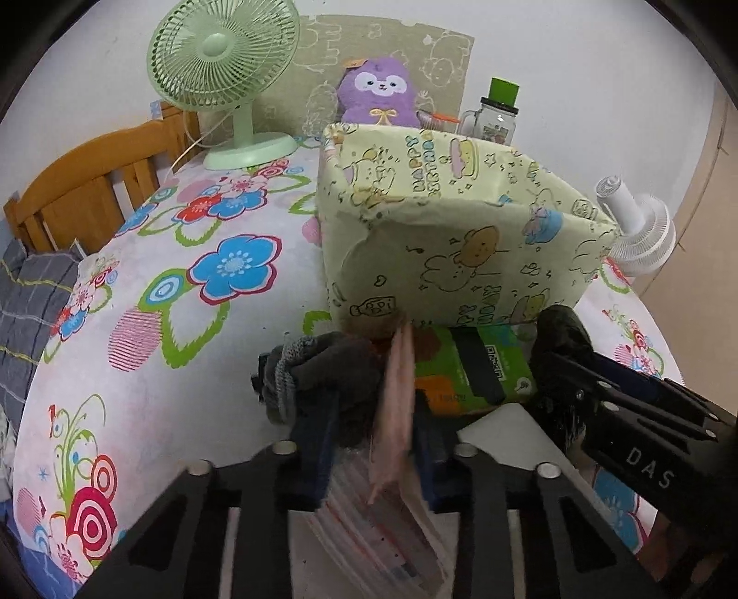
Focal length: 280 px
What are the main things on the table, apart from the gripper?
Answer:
fans, a box, a plush toy, a jar, cloths, packets
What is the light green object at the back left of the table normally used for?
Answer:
blowing air to cool people
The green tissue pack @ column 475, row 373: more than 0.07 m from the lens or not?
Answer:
yep
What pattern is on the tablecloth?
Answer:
It has colourful flowers, leaves and circles on a white background.
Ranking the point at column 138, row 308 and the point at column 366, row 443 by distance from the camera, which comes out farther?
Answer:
the point at column 138, row 308
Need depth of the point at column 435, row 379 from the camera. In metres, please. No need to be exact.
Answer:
approx. 0.14 m
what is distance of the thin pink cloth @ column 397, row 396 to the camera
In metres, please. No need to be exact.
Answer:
approx. 0.10 m
